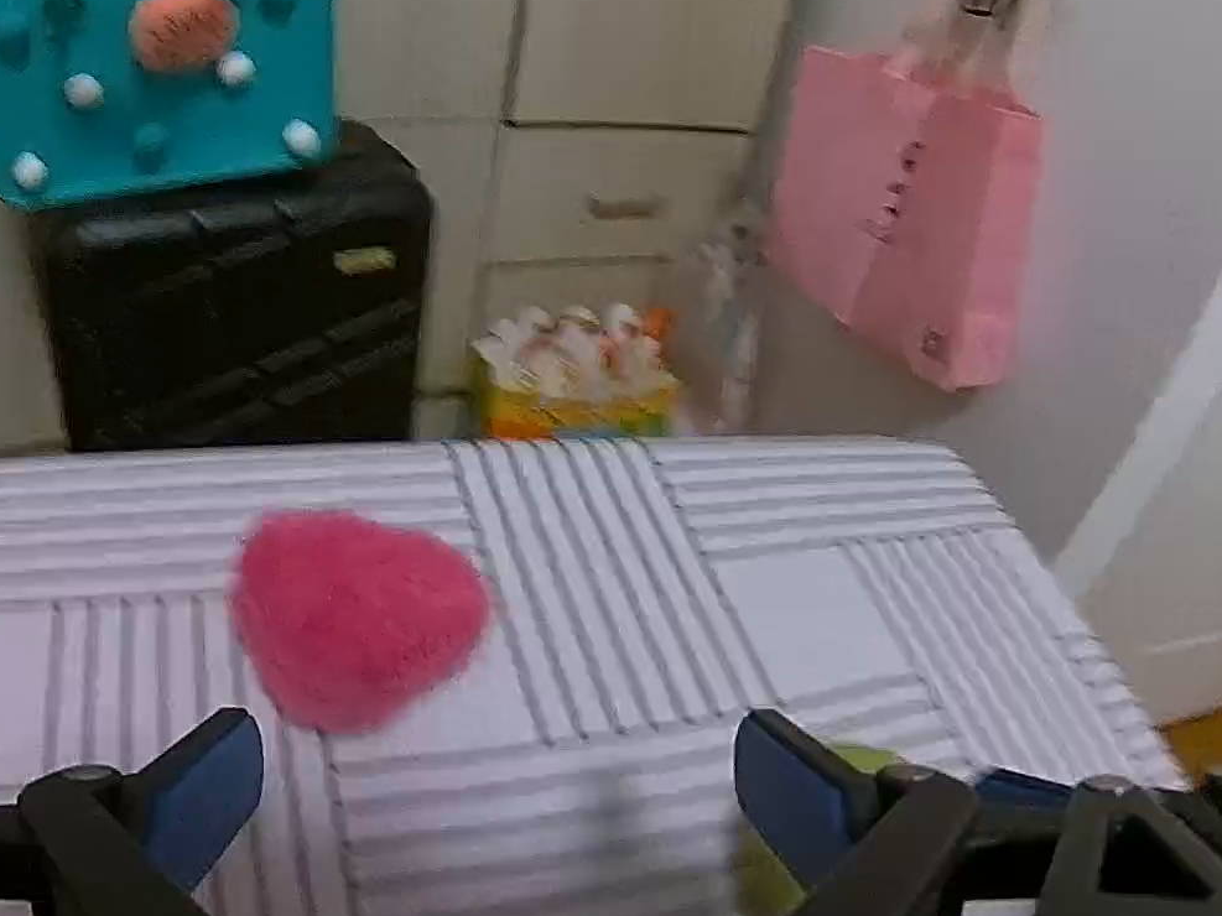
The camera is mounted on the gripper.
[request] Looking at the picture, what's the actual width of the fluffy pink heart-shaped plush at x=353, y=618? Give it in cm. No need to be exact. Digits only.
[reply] 6
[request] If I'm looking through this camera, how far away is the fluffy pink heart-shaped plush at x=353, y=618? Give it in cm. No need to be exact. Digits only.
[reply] 21
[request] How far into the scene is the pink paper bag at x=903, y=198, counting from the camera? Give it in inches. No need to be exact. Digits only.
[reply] 30
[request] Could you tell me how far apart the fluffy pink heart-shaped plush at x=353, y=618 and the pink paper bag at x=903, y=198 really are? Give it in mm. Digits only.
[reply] 763
